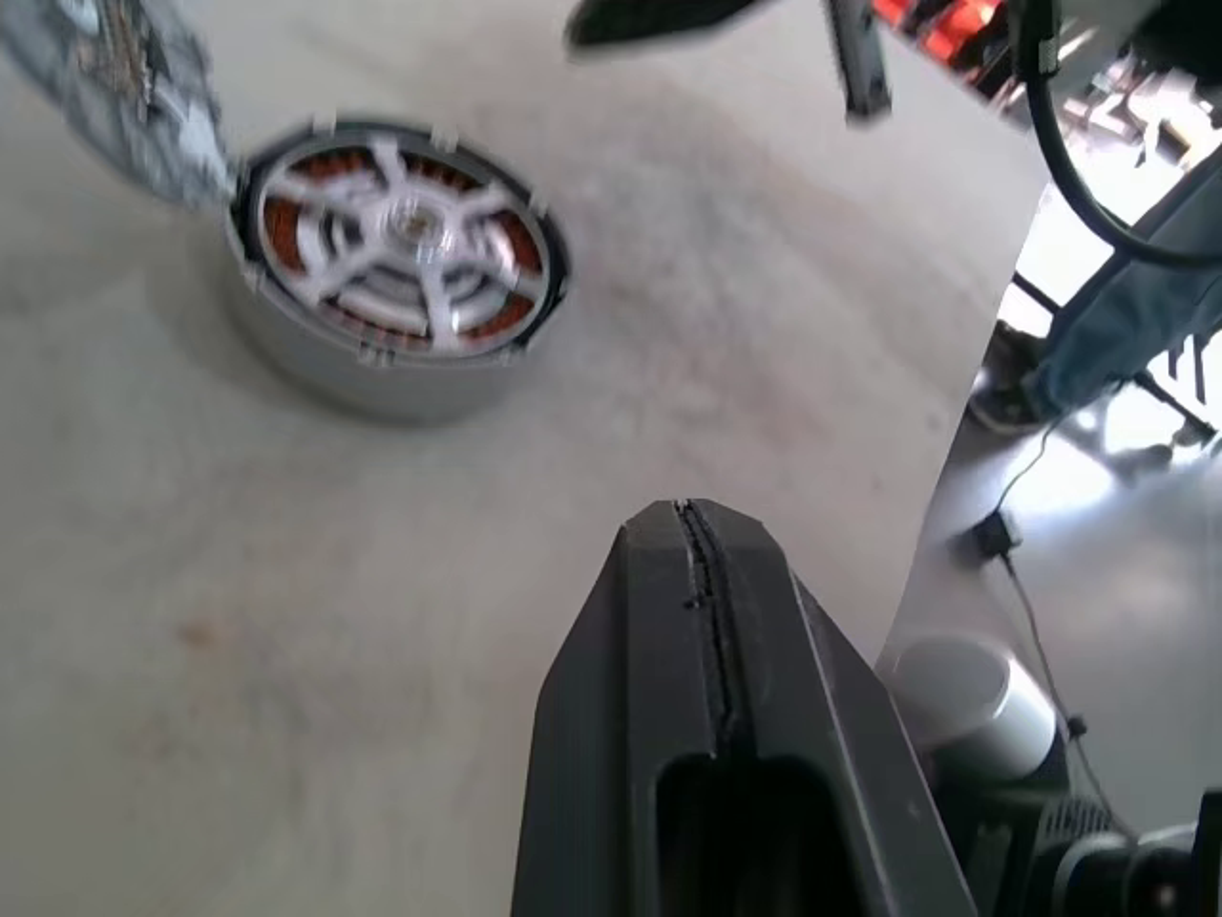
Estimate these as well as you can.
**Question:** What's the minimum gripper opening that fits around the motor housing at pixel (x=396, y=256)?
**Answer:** 8.5 cm

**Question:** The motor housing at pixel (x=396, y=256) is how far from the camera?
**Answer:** 20.7 cm

